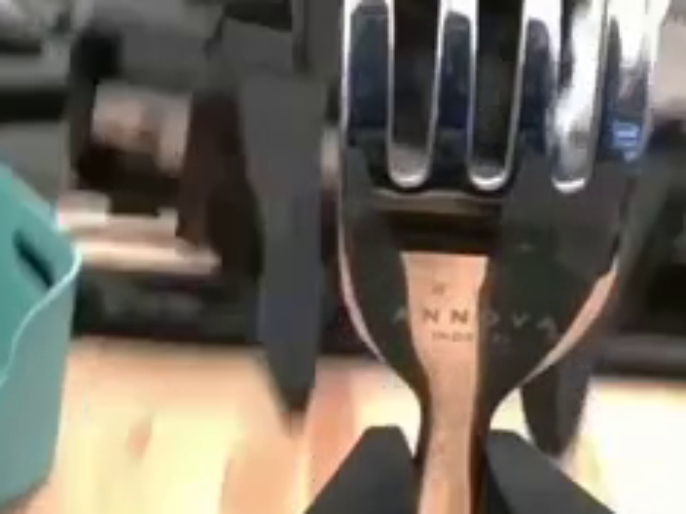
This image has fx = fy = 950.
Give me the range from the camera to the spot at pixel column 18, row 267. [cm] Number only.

52.6

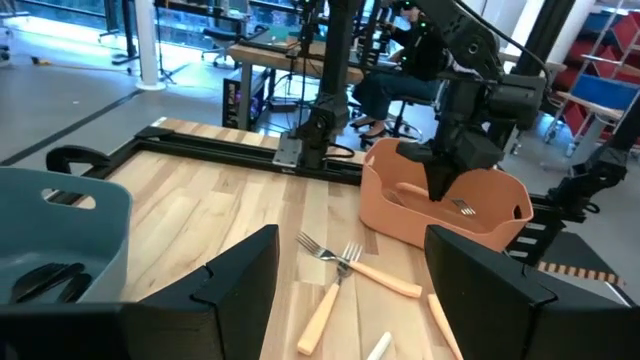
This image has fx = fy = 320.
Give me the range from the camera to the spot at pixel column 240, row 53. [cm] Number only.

180.5

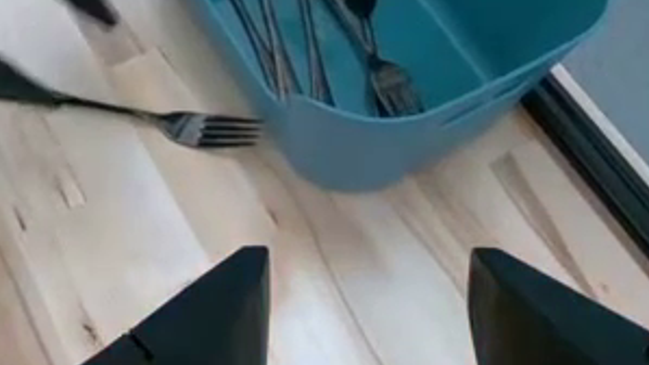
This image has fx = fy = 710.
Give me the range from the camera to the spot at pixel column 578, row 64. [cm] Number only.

152.2

